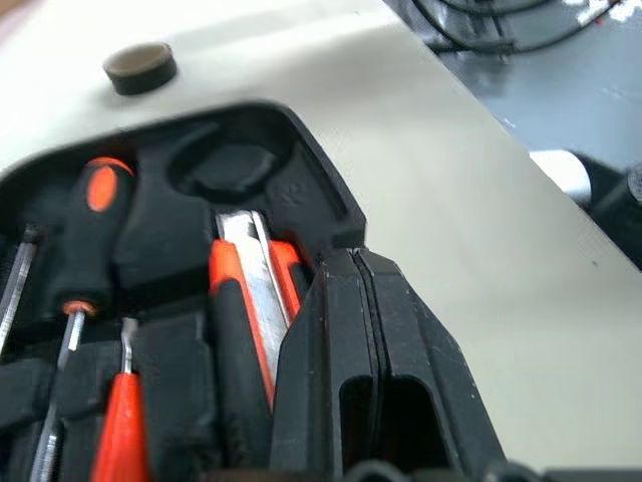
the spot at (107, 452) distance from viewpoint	9.6 centimeters
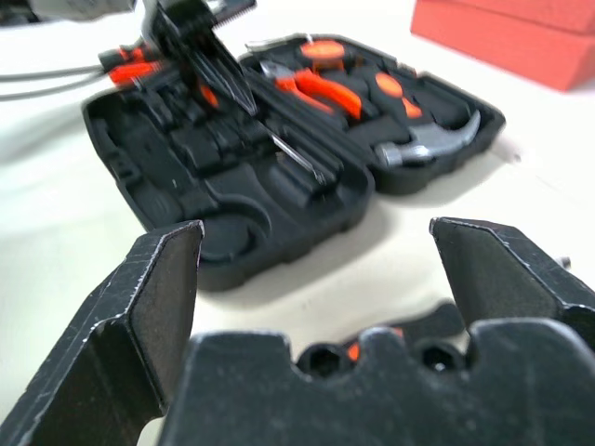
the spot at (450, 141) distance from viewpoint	28.4 centimeters
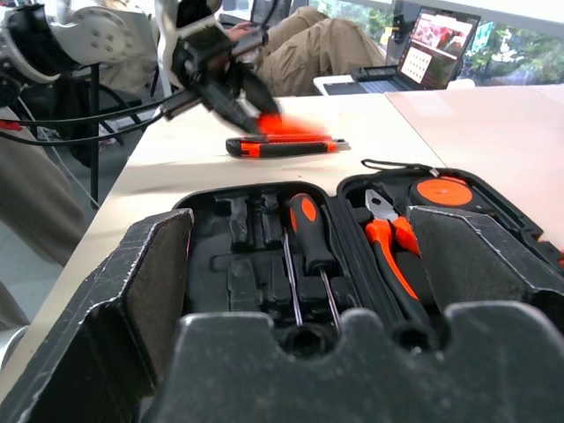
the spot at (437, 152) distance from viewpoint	44.9 centimeters
